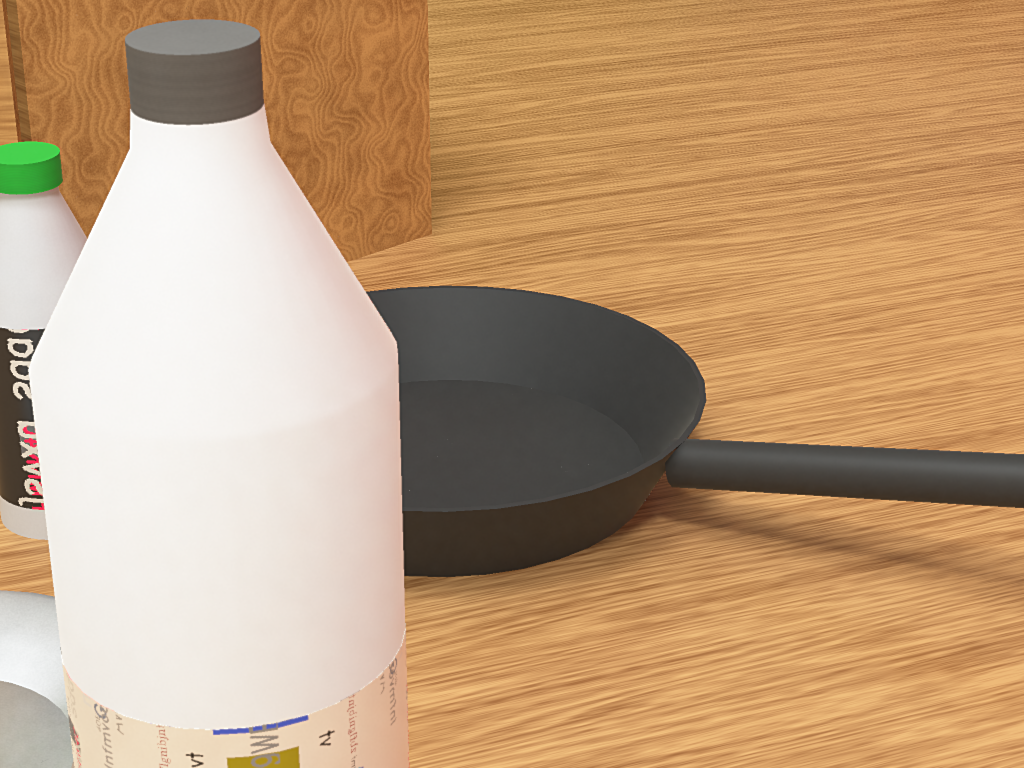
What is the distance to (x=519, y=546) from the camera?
2.676ft

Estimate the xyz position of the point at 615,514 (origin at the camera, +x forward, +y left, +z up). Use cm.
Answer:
(83.9, -4.5, -5.6)

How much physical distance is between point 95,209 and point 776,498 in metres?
0.389

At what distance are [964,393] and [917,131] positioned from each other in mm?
436

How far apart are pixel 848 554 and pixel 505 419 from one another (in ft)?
0.636

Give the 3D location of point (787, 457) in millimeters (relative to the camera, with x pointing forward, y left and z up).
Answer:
(813, -115, -31)

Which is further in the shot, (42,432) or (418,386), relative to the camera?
(418,386)

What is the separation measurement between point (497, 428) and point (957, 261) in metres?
0.356

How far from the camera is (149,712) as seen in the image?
0.463m

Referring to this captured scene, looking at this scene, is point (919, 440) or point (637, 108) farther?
point (637, 108)

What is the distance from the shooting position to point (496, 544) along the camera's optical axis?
809 millimetres

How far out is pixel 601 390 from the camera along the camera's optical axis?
963mm

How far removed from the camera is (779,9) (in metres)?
1.691

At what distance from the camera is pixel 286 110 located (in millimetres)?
1085

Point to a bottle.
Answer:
(220, 449)

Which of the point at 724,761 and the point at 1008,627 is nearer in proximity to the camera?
the point at 724,761

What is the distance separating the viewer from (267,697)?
46.1 cm

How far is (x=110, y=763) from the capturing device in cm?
47.8
